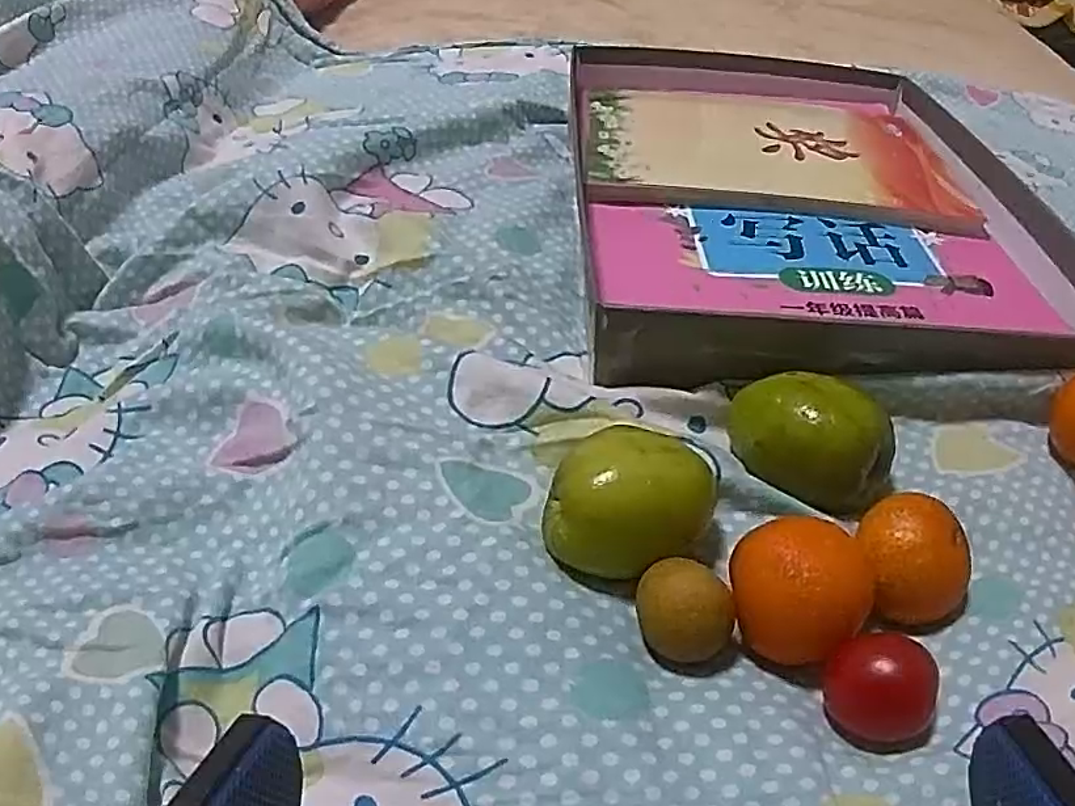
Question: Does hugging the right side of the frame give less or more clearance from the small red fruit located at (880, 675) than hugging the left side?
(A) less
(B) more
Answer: (A) less

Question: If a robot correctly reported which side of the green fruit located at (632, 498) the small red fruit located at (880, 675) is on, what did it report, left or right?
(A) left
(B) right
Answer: (B) right

